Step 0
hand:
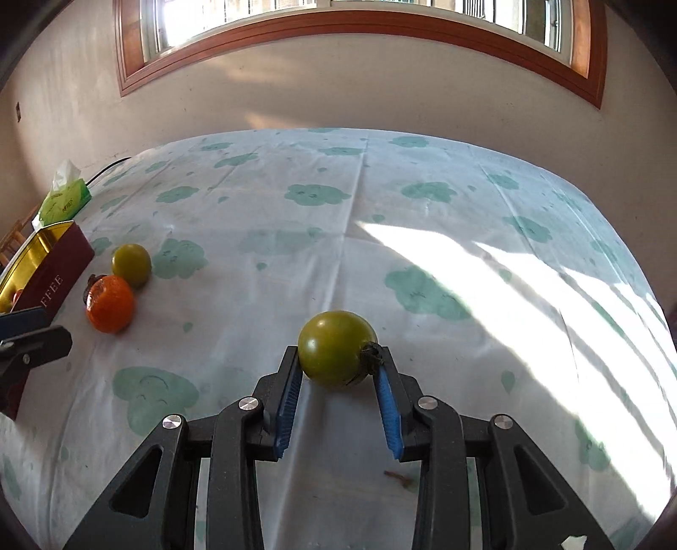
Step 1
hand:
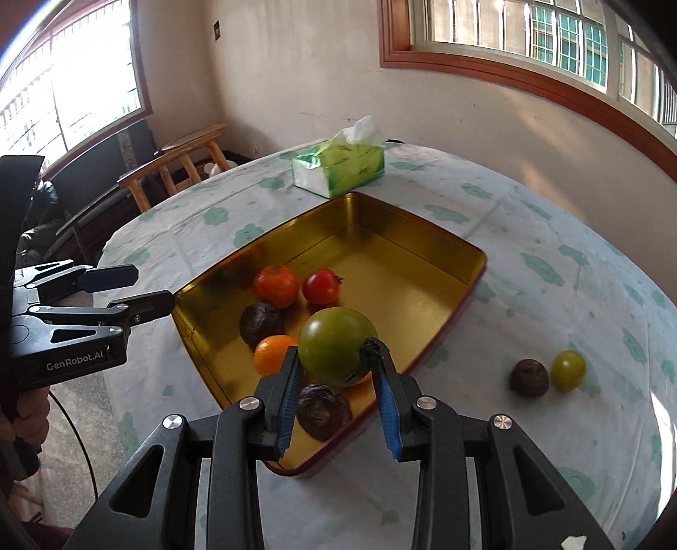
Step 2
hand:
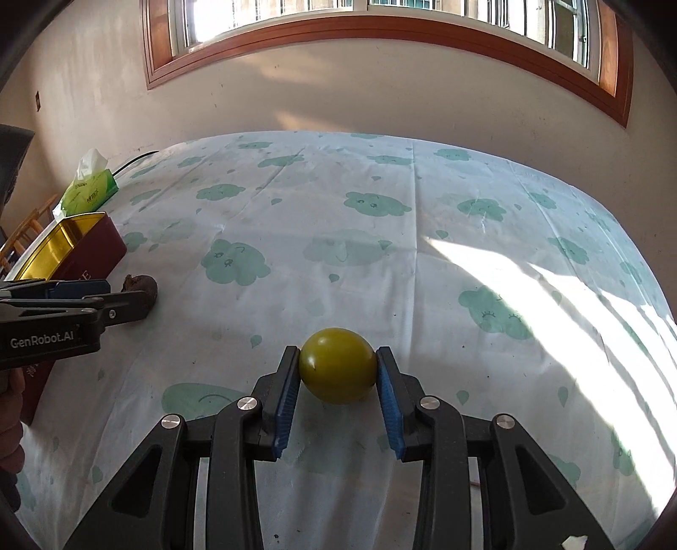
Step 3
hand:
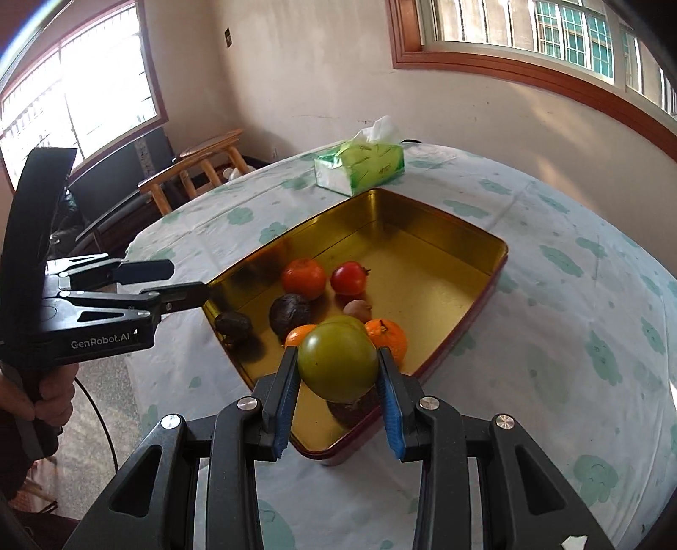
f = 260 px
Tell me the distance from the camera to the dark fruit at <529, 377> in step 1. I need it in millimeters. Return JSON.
{"estimate_mm": 154}
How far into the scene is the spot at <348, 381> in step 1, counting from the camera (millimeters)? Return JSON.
{"estimate_mm": 109}
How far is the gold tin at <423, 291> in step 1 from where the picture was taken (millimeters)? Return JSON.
{"estimate_mm": 244}
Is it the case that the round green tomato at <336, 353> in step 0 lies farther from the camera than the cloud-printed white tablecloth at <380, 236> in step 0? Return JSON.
{"estimate": false}
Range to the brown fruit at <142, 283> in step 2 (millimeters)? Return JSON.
{"estimate_mm": 156}
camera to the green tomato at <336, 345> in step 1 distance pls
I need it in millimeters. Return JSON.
{"estimate_mm": 103}
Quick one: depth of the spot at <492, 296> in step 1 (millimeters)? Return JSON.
{"estimate_mm": 235}
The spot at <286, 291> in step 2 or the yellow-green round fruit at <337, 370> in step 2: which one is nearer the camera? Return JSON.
{"estimate": "yellow-green round fruit at <337, 370> in step 2"}
